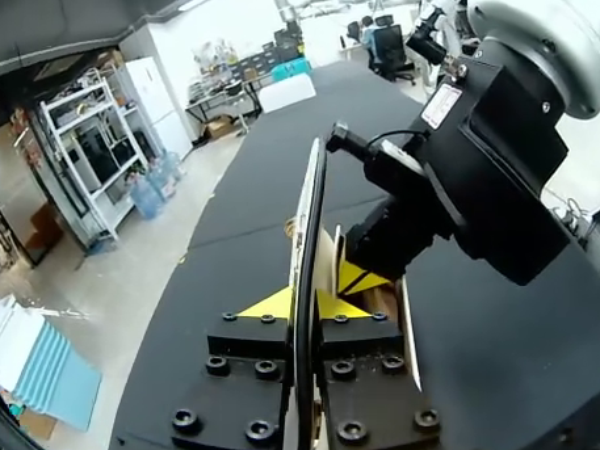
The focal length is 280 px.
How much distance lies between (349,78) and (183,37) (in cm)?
492.2

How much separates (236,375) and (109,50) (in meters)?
5.97

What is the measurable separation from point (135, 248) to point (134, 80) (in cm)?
285.8

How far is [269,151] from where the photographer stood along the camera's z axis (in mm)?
919

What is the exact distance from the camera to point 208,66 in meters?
4.78

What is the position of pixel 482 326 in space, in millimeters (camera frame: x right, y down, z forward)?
(205, 122, 252)

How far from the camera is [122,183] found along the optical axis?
3394mm

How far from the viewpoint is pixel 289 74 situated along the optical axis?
2.00 meters

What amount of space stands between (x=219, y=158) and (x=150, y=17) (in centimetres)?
337.1

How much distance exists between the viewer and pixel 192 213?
9.076ft

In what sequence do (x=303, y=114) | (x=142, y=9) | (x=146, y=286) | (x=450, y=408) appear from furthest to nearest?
(x=142, y=9) → (x=146, y=286) → (x=303, y=114) → (x=450, y=408)

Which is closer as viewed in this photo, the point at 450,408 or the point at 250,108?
the point at 450,408

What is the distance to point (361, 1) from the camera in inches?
66.15

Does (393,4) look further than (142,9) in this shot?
No

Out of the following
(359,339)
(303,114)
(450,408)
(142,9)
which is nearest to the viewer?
(359,339)

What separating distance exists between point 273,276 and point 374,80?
1250mm

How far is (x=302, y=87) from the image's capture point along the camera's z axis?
1.41 m

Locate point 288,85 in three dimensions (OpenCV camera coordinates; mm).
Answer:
(-68, -775, 1418)

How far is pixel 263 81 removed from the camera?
181.42 inches

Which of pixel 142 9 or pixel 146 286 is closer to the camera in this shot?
pixel 146 286

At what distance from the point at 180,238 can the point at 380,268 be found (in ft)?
8.31

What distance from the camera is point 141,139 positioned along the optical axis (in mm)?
3745

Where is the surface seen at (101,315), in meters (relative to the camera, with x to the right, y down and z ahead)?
(-1.659, 0.824, 1.826)
